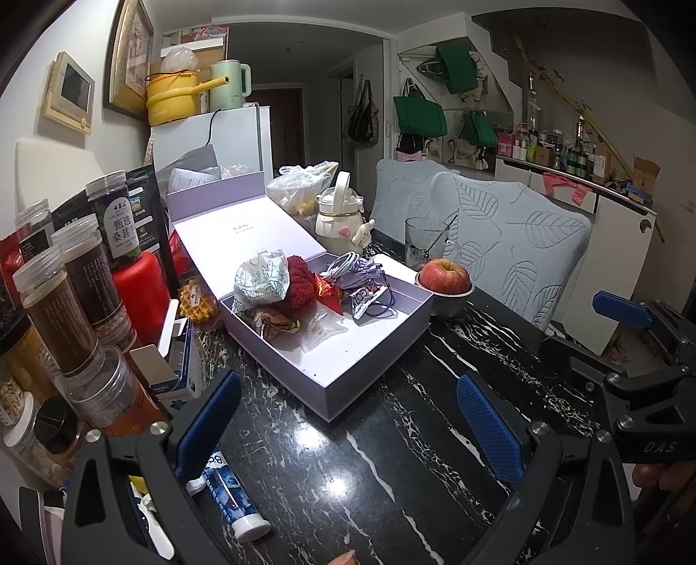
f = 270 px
the surface at <542, 404> camera depth: 0.247 m
the surface at <380, 175> z distance from camera: 1.068 m
lens-to-surface at <415, 157> distance: 1.830 m
viewer distance to the surface at <454, 470>: 0.201 m
camera depth of the surface at <429, 214>: 0.690 m
Euclidean distance the surface at <463, 359> to the surface at <415, 157>: 1.922 m
the surface at <245, 225> z-depth: 0.466 m
